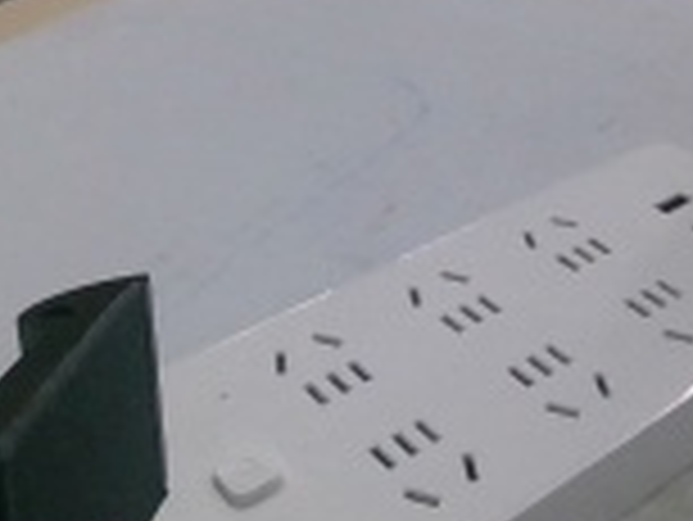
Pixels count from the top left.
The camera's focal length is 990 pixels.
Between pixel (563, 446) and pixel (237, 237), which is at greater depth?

pixel (237, 237)

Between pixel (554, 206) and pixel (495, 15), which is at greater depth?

pixel (495, 15)

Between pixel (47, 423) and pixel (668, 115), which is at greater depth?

pixel (668, 115)

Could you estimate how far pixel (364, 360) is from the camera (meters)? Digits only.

0.240

